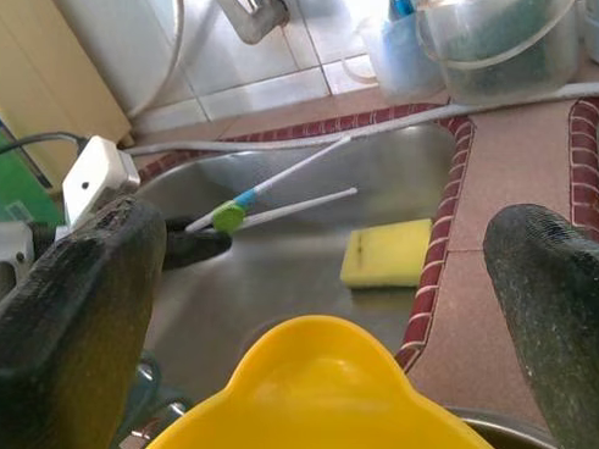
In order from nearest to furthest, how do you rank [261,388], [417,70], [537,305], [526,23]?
[537,305], [261,388], [526,23], [417,70]

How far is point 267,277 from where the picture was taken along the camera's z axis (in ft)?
1.933

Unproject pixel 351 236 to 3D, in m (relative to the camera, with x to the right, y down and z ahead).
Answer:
(0.056, 0.012, 0.531)

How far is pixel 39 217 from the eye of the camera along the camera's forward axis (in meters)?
0.511

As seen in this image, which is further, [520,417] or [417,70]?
[417,70]

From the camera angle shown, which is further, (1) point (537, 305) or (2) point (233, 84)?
(2) point (233, 84)

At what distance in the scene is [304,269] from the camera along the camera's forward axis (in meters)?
0.570

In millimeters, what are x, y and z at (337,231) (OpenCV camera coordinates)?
(42, 7, 556)

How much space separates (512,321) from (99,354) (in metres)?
0.071

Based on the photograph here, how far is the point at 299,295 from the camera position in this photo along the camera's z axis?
0.544m

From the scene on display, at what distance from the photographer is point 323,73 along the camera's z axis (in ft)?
1.760

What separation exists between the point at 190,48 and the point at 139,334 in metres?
0.556

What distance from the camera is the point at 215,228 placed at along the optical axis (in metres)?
0.375

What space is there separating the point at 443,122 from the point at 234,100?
0.955 ft

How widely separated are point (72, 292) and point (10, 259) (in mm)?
271

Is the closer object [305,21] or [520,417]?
[520,417]

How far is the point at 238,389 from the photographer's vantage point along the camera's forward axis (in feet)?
0.474

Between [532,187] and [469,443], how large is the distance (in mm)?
209

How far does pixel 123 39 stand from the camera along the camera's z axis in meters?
0.610

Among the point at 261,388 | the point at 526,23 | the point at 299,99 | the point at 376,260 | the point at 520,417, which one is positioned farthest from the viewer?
the point at 299,99

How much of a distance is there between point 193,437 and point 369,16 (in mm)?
426

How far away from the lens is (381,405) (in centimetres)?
14.5

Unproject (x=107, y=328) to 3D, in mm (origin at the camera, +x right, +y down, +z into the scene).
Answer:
(-27, 15, 70)
